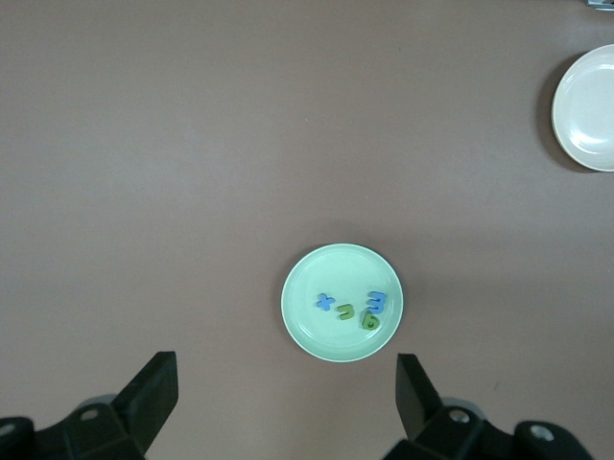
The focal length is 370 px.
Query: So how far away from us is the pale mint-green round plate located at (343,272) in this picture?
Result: 62.6 centimetres
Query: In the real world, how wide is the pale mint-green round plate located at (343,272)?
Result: 19.9 centimetres
